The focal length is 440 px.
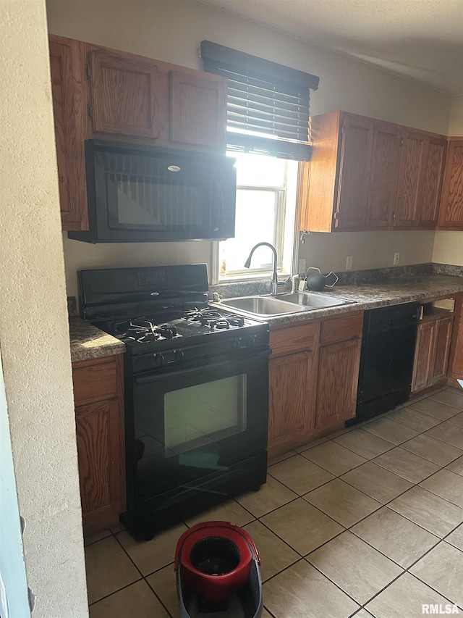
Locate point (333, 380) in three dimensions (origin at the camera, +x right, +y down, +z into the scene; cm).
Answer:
(63, 44, 276)

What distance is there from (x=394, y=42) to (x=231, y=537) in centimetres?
307

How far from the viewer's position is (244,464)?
2227 millimetres

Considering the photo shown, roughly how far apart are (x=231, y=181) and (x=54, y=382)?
149 centimetres

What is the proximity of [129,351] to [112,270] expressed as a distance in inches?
25.0

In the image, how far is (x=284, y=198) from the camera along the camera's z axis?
318 cm

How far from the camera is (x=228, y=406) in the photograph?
214 cm

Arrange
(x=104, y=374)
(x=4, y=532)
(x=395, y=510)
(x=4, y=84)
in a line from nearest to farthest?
(x=4, y=84) < (x=4, y=532) < (x=104, y=374) < (x=395, y=510)

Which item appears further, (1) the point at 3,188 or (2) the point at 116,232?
(2) the point at 116,232

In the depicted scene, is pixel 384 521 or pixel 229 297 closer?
pixel 384 521

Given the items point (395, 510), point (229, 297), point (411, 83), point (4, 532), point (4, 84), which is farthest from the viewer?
point (411, 83)

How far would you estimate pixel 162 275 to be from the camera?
96.7 inches

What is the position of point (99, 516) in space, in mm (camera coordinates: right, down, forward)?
(-570, 894, 1917)

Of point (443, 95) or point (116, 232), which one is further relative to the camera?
point (443, 95)

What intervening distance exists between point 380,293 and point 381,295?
0.06 meters

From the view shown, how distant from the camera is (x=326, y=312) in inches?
101

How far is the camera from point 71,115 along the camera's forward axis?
1.84 meters

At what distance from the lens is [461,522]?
83.6 inches

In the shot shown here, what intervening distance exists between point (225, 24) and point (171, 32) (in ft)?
1.25

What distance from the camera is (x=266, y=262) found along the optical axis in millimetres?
3172

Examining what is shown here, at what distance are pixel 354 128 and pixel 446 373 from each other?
2151mm

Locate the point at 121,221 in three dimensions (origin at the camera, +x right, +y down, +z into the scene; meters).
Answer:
(-0.49, -0.39, 1.98)

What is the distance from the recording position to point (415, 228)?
12.2 ft
